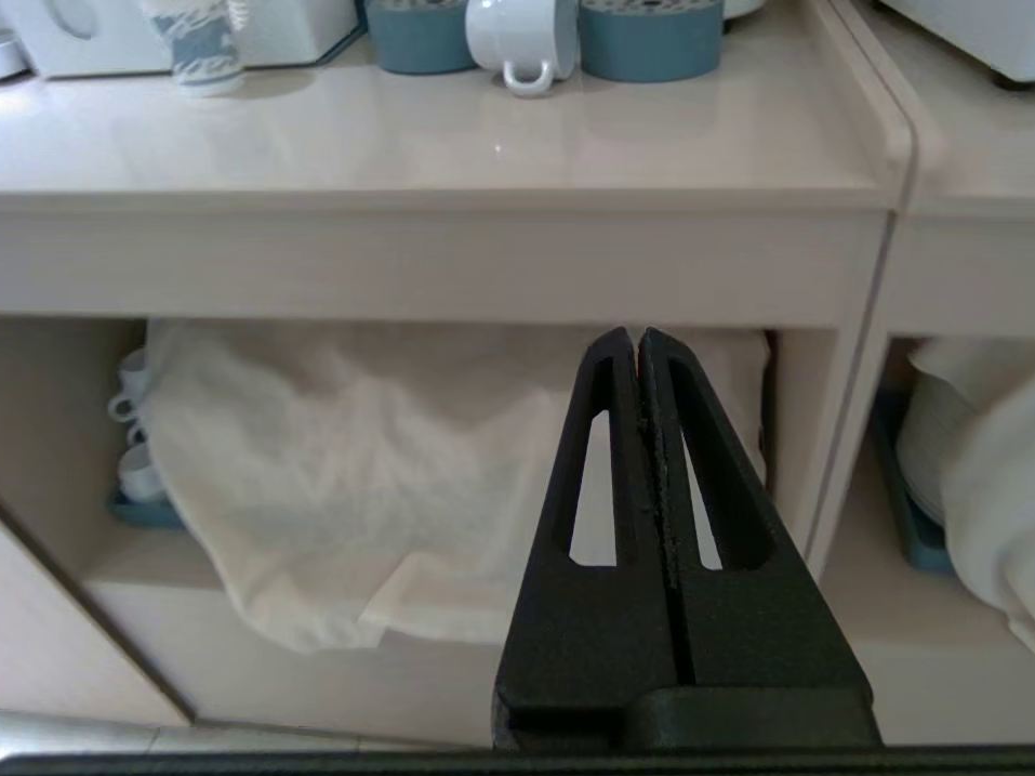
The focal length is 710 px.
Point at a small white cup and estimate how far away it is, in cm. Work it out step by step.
Pixel: (140, 483)
Endpoints: (127, 450), (148, 502)
Span in pixels = sqrt((148 - 127)**2 + (502 - 450)**2) = 56 px
Physical span ~ 6.7 cm
Distance = focal length * physical span / span in pixels = 710 * 6.7 / 56 = 84.9 cm
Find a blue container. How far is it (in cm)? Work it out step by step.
Pixel: (649, 39)
Endpoints: (581, 41), (720, 41)
Span in pixels = 720 - 581 = 139 px
Physical span ~ 10.9 cm
Distance = focal length * physical span / span in pixels = 710 * 10.9 / 139 = 55.7 cm
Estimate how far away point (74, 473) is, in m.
0.811
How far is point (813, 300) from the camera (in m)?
0.455
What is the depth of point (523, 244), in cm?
44.8
